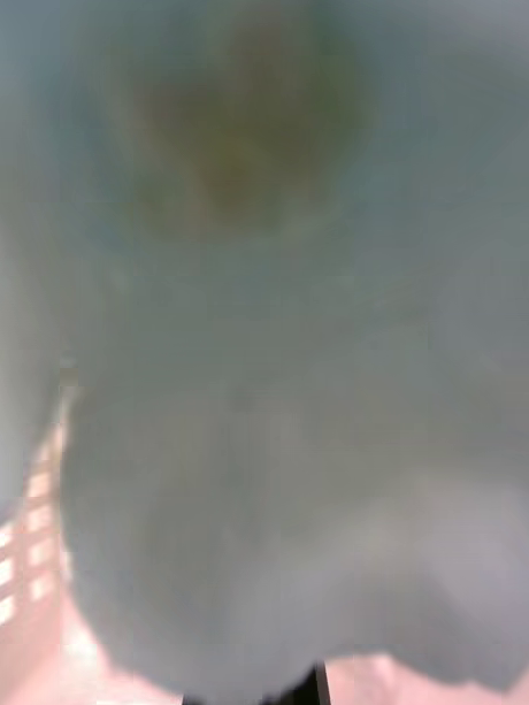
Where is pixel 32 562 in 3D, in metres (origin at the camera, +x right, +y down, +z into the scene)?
(-0.178, 0.162, 0.342)

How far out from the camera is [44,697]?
30.6 centimetres

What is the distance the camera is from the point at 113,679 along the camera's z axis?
0.320 meters

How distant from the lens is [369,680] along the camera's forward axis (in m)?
0.328

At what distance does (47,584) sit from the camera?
356 mm

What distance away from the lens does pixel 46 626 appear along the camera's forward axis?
1.151ft

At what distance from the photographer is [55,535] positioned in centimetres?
36.8

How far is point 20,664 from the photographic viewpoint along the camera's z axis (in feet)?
1.057

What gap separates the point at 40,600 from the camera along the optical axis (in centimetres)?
34.7

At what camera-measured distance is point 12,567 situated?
323 millimetres
